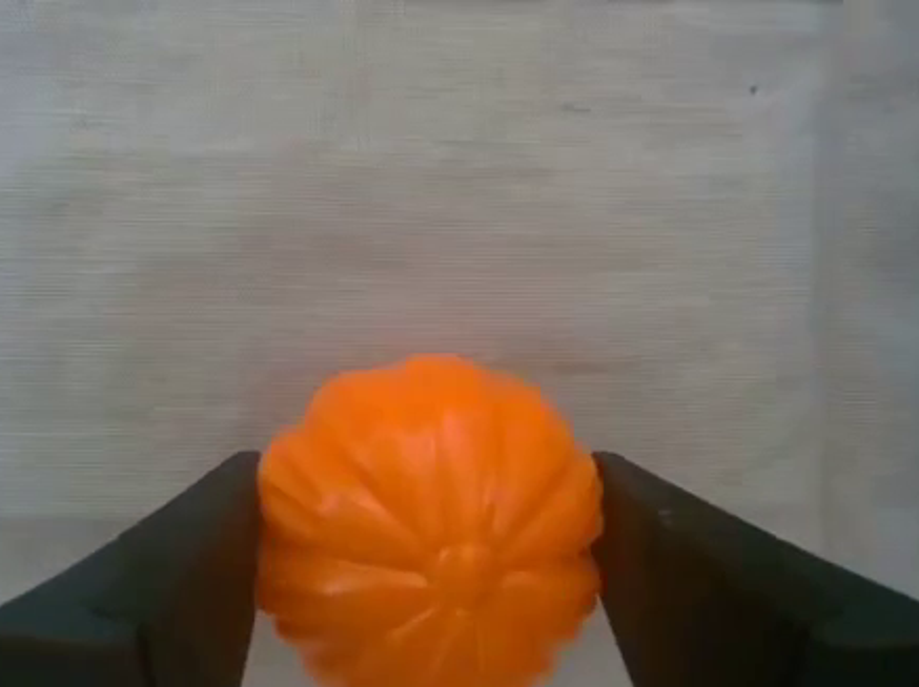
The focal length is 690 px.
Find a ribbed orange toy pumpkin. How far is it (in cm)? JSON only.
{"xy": [430, 484], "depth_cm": 8.4}
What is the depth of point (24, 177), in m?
0.110
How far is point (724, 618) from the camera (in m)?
0.070
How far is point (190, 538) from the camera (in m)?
0.073
